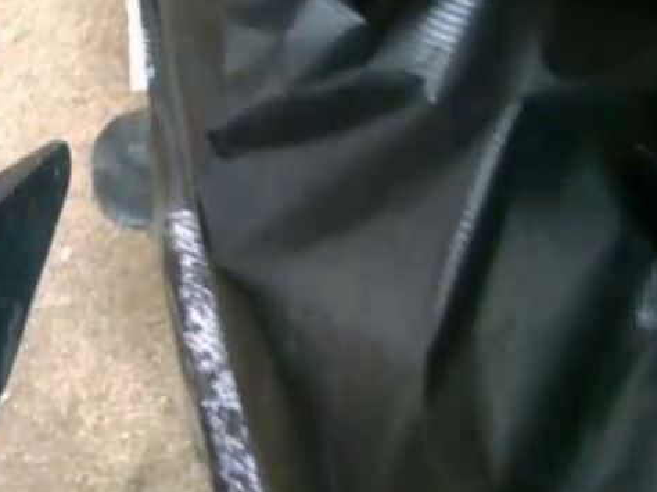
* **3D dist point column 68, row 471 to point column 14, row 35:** 20 centimeters
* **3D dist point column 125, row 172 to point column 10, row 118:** 7 centimeters
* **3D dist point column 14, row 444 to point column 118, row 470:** 5 centimeters
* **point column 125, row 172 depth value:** 40 centimeters
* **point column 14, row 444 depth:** 35 centimeters
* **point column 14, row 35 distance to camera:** 40 centimeters
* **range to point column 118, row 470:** 36 centimeters
